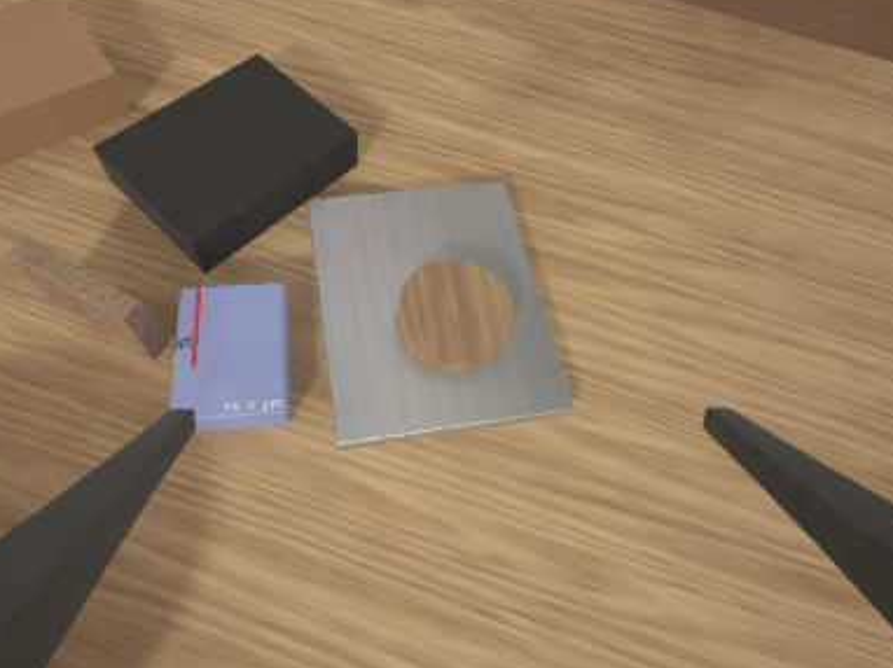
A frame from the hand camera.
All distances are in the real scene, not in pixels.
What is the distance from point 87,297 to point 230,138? 0.102 m
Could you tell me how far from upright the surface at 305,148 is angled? 89°
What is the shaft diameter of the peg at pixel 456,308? 0.049 m
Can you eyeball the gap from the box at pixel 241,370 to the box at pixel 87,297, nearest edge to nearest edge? 0.007 m
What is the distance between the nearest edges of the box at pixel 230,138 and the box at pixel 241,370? 0.015 m
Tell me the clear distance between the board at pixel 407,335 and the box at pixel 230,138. 0.004 m
